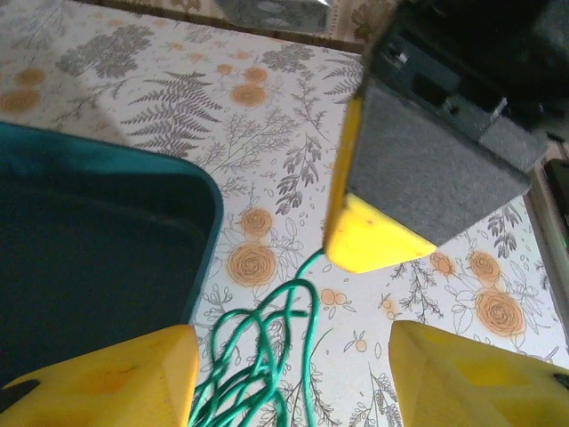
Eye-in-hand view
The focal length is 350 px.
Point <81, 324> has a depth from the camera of 0.233m.
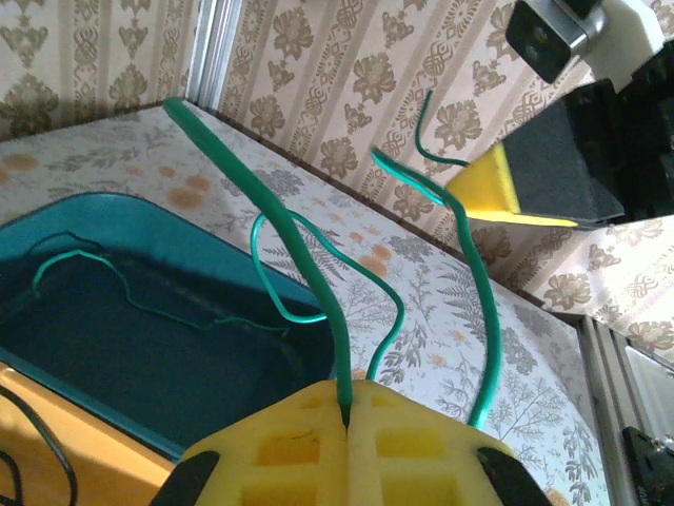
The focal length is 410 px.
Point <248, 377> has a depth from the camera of 0.328m.
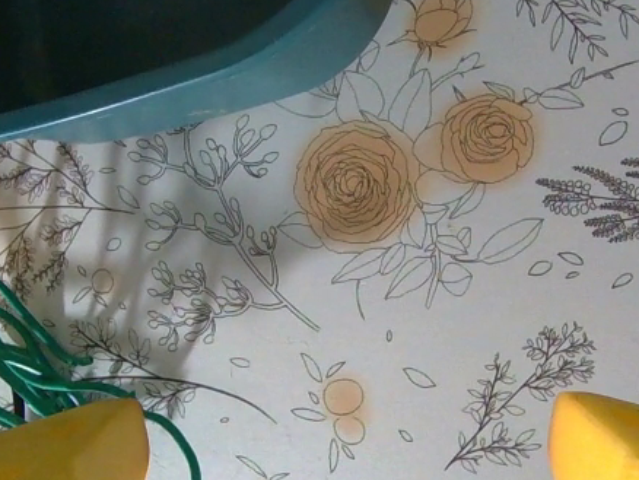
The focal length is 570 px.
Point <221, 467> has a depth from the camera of 0.189m.
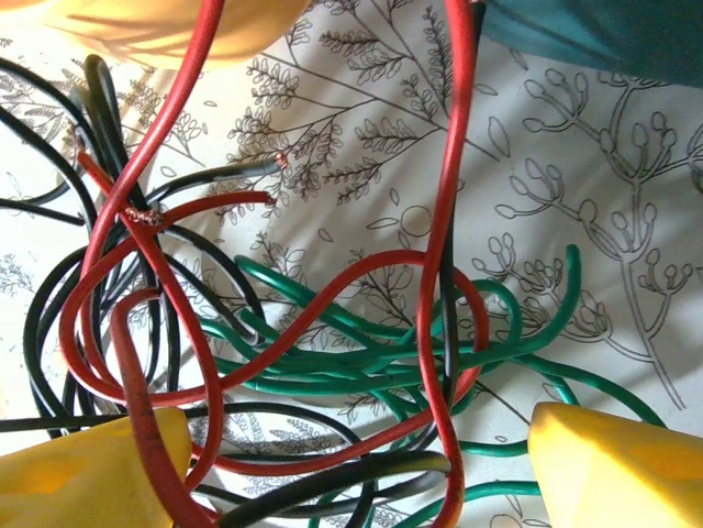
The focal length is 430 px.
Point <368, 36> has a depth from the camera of 0.122m.
